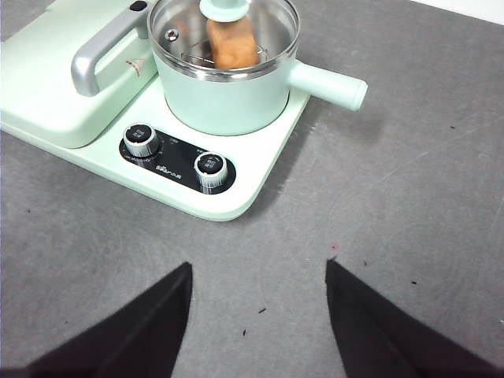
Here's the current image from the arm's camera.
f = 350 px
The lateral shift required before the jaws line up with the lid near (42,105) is 224 millimetres to the left.
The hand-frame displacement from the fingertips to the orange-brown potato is 26 millimetres to the left, 78 millimetres up and 288 millimetres forward.
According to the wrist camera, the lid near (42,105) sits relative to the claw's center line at 17 millimetres up.
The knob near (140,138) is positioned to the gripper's left.
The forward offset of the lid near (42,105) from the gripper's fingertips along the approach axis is 273 millimetres.
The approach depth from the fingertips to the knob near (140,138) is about 260 millimetres.
